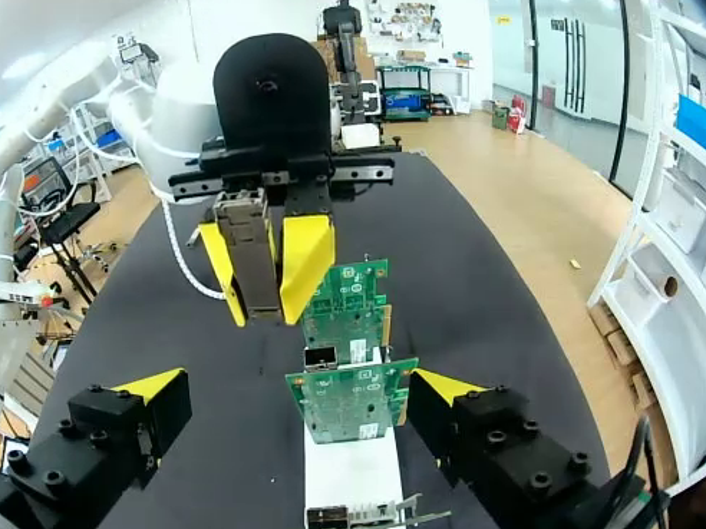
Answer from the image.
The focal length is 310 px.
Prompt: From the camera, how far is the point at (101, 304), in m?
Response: 0.370

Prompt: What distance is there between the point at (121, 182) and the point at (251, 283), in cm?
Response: 439.3

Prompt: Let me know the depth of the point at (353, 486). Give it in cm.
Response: 20.2

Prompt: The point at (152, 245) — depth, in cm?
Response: 48.7

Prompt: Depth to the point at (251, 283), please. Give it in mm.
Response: 95

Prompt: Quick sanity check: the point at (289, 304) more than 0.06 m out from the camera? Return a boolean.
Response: True

